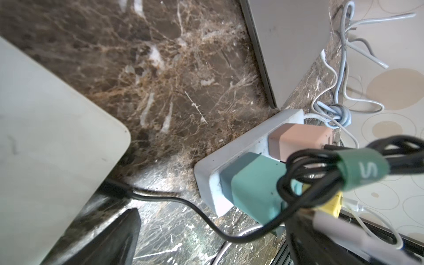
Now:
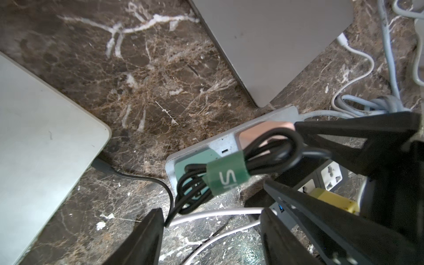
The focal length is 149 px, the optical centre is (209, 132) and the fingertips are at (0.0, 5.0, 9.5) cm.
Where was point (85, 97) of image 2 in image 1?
[79, 71]
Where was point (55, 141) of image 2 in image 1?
[28, 156]
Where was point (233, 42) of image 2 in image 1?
[268, 35]
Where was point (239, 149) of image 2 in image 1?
[270, 152]
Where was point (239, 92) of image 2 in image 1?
[260, 90]
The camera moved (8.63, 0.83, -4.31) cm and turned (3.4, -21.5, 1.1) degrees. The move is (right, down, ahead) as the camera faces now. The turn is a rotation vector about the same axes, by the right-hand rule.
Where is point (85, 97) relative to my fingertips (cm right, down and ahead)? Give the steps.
Same point in image 1: (79, 71)
Lens distortion: small
Corrected for the turn = (79, 71) rotated by (-3.4, 21.5, -1.1) degrees = (157, 94)
Disparity in x = 157 − 85 = 72 px
Pixels from centre = 157 − 209 = -52 px
Depth = (focal length × move right − pixels from centre × move ahead) / disparity = (149 × 8.63 − (-52) × (-4.31)) / 72 = (1285.87 − 224.12) / 72 = 1061.75 / 72 = 14.7 cm
Right of the camera ≈ -12.3 cm
Down from the camera ≈ -3.3 cm
From the fingertips = (right, down, depth) − fingertips = (-12.3, -3.3, 14.7) − (0.0, 5.0, 9.5) = (-12.3, -8.3, 5.2) cm
Between the fingers? no
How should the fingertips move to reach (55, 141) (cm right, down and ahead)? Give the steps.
Same point in image 1: (28, 156)
Lens distortion: small
Corrected for the turn = (28, 156) rotated by (-3.4, 21.5, -1.1) degrees = (126, 159)
Disparity in x = 126 − 55 = 71 px
Pixels from centre = 126 − 209 = -83 px
Depth = (focal length × move right − pixels from centre × move ahead) / disparity = (149 × 8.63 − (-83) × (-4.31)) / 71 = (1285.87 − 357.73) / 71 = 928.14 / 71 = 13.1 cm
Right of the camera = (x − centre x) × depth / focal length = (55 − 209) × 13.1 / 149 = -13.5 cm
Down from the camera = (y − centre y) × depth / focal length = (141 − 132) × 13.1 / 149 = 0.8 cm
From the fingertips = (right, down, depth) − fingertips = (-13.5, 0.8, 13.1) − (0.0, 5.0, 9.5) = (-13.5, -4.2, 3.6) cm
Between the fingers? no
